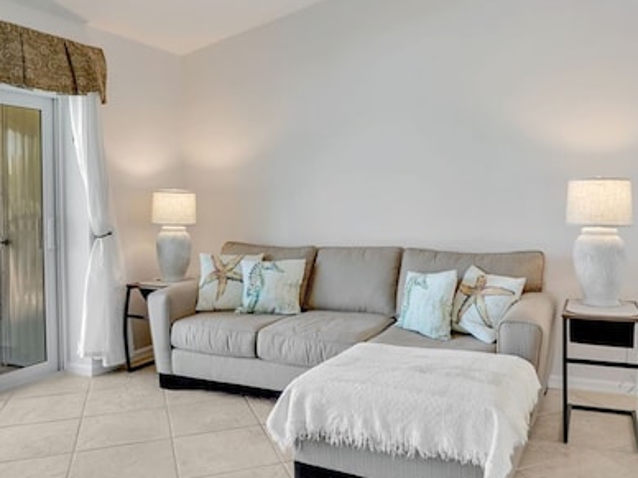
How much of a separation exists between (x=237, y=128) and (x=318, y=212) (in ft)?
3.17

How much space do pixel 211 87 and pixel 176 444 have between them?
9.23 feet

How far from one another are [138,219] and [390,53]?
7.16 feet

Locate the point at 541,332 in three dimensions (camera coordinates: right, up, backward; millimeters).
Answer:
(1013, -421, -2566)

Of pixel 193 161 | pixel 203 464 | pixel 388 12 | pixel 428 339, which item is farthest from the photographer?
pixel 193 161

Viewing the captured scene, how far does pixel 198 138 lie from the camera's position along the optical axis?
4.55 m

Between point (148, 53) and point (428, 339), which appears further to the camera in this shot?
point (148, 53)

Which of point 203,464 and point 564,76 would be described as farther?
point 564,76

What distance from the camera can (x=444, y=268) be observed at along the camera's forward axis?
3386 mm

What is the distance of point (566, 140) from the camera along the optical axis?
3.34 metres

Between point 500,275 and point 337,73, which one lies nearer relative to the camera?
point 500,275

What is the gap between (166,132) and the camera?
4.43 meters

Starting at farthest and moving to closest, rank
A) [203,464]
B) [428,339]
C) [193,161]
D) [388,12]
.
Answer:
[193,161] > [388,12] > [428,339] > [203,464]

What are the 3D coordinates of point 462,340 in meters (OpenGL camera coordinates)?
(0.75, -0.52, -2.94)

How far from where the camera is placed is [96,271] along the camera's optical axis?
3.76 m

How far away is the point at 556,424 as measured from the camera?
2.90 m

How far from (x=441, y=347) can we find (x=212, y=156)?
8.24 feet

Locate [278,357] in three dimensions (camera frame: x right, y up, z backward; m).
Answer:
(-0.22, -0.65, -3.15)

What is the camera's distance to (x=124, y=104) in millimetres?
4029

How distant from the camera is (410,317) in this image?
3.14 m

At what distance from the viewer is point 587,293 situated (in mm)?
2910

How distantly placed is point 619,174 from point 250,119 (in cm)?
259

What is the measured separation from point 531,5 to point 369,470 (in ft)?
9.33
